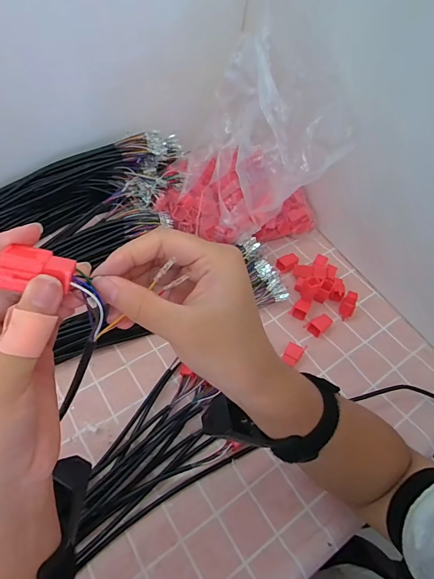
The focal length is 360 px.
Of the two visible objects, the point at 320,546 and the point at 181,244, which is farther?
the point at 320,546

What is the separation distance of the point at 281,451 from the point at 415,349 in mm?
297

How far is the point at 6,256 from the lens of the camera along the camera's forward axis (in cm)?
16.3

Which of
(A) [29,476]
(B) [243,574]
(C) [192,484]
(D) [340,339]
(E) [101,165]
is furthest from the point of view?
(E) [101,165]

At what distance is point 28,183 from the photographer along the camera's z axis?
0.515 meters

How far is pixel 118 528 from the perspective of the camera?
0.344m

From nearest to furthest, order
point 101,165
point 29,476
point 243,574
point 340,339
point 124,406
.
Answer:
point 29,476 < point 243,574 < point 124,406 < point 340,339 < point 101,165

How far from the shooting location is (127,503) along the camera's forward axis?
1.164 feet

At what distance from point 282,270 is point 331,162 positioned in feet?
0.555

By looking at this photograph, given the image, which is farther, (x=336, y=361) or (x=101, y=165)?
(x=101, y=165)

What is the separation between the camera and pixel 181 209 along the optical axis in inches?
20.90

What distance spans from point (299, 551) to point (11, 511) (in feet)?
0.922

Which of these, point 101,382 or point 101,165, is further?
point 101,165

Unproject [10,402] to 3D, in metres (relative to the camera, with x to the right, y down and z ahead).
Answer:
(-0.091, 0.050, 0.160)

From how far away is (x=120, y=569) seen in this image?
1.069 feet

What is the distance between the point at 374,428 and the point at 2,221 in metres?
0.534

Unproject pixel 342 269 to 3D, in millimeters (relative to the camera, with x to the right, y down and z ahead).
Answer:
(190, -31, 549)

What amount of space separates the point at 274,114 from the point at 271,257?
246 millimetres

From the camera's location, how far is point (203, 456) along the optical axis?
0.381m

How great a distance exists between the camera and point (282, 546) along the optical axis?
13.48 inches

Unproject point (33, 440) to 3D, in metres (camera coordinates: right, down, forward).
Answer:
(-0.089, 0.073, 0.176)

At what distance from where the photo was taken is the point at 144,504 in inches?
14.11

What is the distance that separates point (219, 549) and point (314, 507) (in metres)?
0.101
